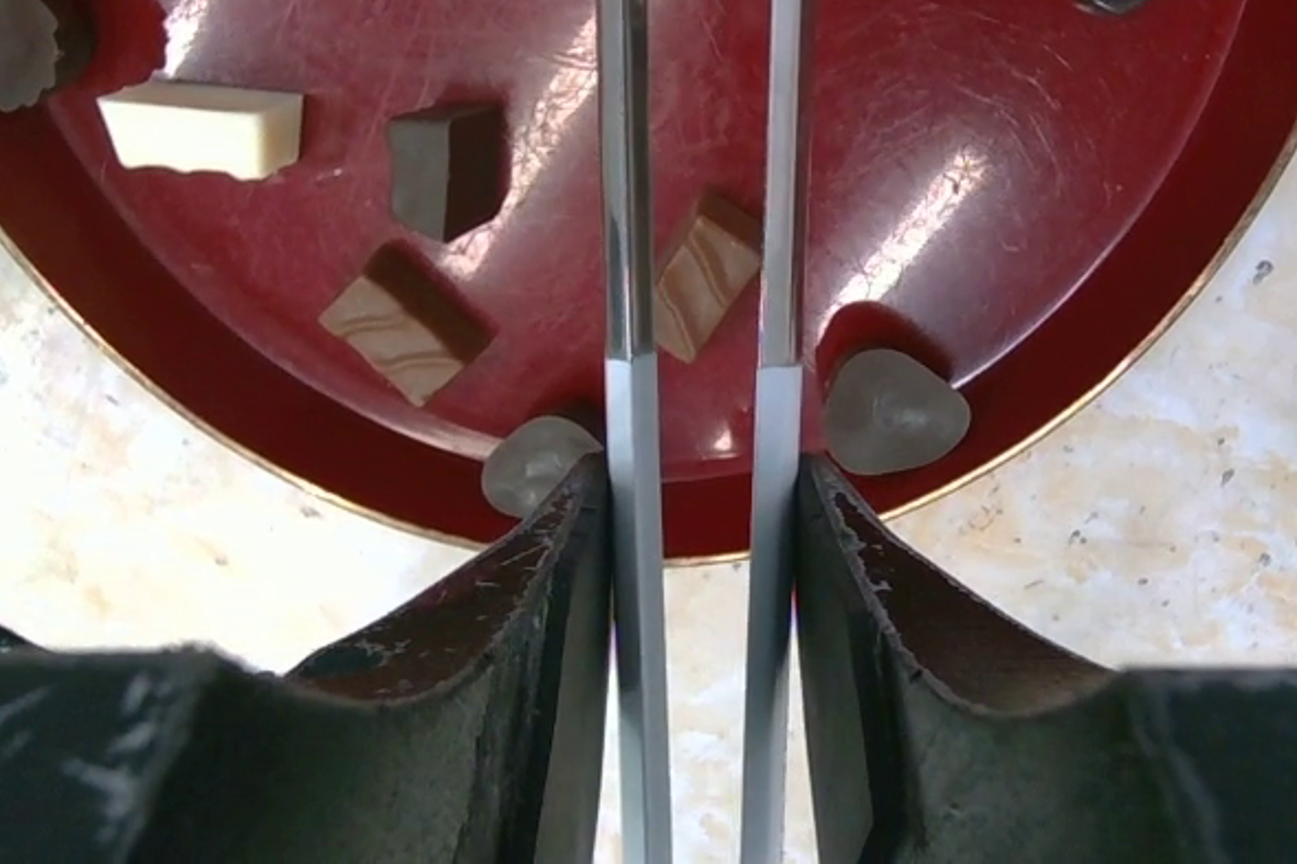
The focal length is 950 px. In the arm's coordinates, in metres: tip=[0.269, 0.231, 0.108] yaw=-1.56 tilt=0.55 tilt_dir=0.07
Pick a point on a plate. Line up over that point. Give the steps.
Plate: at (1166, 139)
Going straight down, the gripper lands at: (726, 330)
Gap right in the image ≈ 0.098 m
Gap up in the image ≈ 0.043 m
Image right, in the arm's axes = (cos(yaw), sin(yaw)) = (cos(-1.56), sin(-1.56)) = (0.011, -1.000)
Image up, in the arm's axes = (-sin(yaw), cos(yaw)) = (1.000, 0.011)
Move = gap right × image right + gap up × image up = 0.098 × (0.011, -1.000) + 0.043 × (1.000, 0.011) = (0.044, -0.098) m
Goal = tip + move = (0.269, 0.231) + (0.044, -0.098) = (0.313, 0.133) m
Length of the move = √(0.044² + (-0.098)²) = 0.107 m
Lined up before moving (within 0.02 m)? 0.107 ≥ 0.02, so no
